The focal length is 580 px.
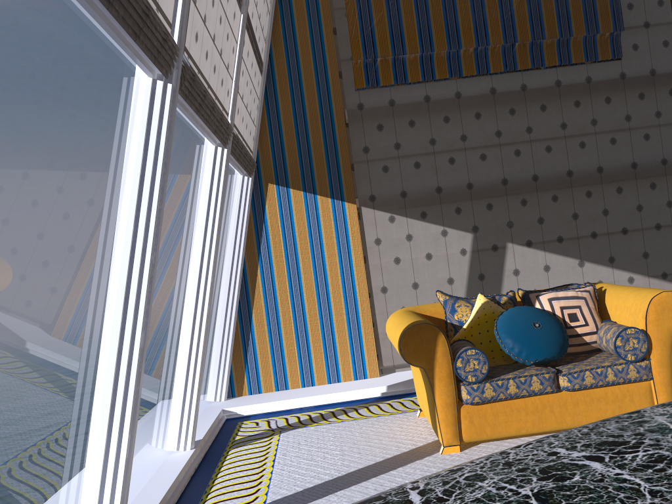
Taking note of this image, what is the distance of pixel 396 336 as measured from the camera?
377 cm

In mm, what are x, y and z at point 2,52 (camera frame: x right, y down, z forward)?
(-13066, -7748, 21961)

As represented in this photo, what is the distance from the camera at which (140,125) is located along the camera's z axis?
8.35 ft

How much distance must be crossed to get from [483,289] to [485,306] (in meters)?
1.80

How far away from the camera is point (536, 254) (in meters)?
5.75

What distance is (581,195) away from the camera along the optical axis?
578cm

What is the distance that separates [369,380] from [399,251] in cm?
128

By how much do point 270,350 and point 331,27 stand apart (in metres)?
3.18

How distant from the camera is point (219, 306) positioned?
471 inches

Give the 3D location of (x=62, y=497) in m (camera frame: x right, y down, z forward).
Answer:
(-3.26, 2.73, 6.63)

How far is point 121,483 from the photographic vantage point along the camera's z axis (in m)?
2.56

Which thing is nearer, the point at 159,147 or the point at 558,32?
the point at 159,147

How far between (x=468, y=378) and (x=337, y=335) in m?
2.24

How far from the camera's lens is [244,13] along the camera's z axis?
13.5ft

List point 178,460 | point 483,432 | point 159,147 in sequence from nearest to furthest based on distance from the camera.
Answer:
1. point 159,147
2. point 483,432
3. point 178,460

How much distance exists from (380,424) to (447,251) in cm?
201

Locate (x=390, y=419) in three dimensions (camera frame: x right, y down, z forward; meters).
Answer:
(0.32, 1.23, 4.45)

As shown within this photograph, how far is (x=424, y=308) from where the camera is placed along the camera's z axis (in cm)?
440

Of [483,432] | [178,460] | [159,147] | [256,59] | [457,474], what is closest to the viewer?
[457,474]

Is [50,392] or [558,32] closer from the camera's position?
[558,32]

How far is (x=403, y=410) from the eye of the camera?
4.67 meters

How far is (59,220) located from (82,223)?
811 mm

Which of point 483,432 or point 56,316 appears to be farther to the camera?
point 56,316
